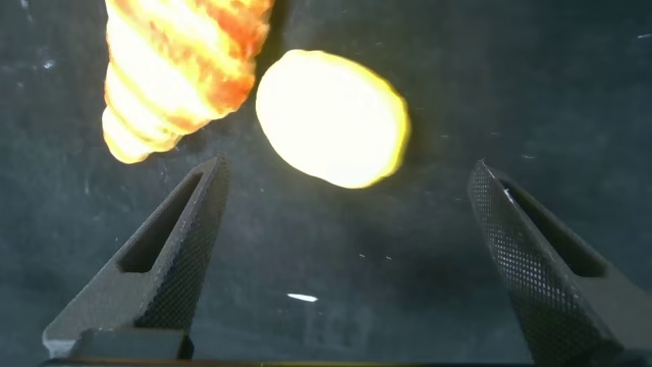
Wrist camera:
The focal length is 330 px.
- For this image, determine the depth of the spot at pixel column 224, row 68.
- about 165 mm
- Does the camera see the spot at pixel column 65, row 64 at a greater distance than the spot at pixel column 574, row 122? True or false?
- true
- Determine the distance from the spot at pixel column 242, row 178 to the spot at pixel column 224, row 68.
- about 81 mm
